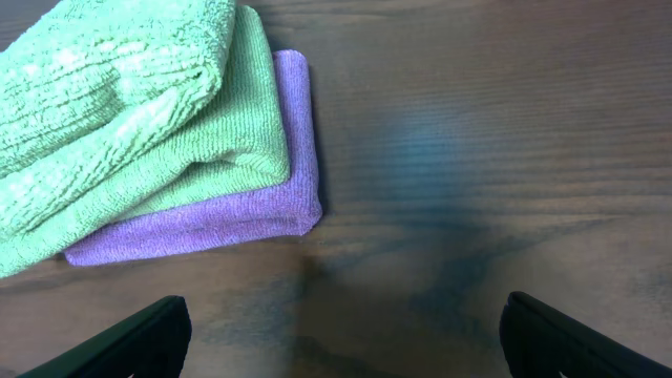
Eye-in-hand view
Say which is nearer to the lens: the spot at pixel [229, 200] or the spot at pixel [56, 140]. the spot at pixel [56, 140]
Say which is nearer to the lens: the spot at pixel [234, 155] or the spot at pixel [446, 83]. the spot at pixel [234, 155]
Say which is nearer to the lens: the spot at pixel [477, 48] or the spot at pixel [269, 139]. the spot at pixel [269, 139]
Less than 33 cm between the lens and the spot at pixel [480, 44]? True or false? true
